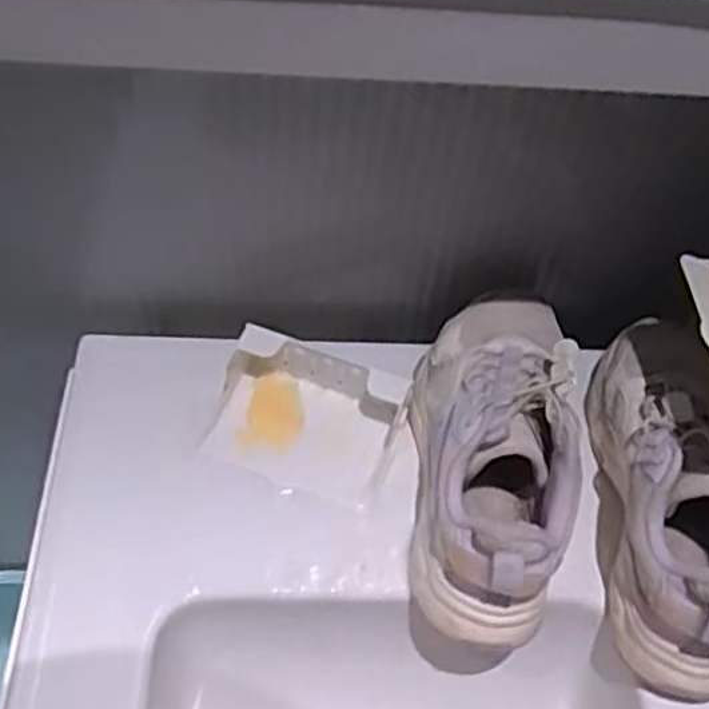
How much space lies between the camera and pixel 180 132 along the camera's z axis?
0.505 meters

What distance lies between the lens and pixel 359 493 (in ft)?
1.848

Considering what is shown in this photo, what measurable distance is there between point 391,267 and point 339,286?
0.144 ft

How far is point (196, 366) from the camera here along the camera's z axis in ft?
1.984

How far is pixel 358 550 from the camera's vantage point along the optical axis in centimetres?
54.2

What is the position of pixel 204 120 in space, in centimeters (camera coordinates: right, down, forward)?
(-8.8, -13.7, 49.5)

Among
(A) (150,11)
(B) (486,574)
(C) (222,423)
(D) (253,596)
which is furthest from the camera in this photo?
(C) (222,423)

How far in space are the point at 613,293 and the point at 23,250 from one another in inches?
16.88

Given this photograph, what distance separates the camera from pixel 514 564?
44.4 centimetres

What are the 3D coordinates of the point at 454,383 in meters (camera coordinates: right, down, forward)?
(0.065, 0.019, 0.549)

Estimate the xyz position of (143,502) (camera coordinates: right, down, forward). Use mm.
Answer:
(-136, 95, 546)

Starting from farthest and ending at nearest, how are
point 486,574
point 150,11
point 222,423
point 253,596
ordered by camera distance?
point 222,423 > point 253,596 > point 486,574 > point 150,11

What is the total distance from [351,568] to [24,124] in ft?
1.050

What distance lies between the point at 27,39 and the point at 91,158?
17.1 centimetres

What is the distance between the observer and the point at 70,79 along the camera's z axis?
375mm

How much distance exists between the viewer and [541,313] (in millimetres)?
588

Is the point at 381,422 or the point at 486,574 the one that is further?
the point at 381,422

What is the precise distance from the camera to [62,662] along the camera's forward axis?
0.486 meters

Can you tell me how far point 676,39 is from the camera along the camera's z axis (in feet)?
1.157

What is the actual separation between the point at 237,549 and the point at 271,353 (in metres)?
0.134

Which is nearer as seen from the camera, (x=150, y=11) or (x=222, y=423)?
(x=150, y=11)

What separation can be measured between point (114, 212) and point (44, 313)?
146 mm
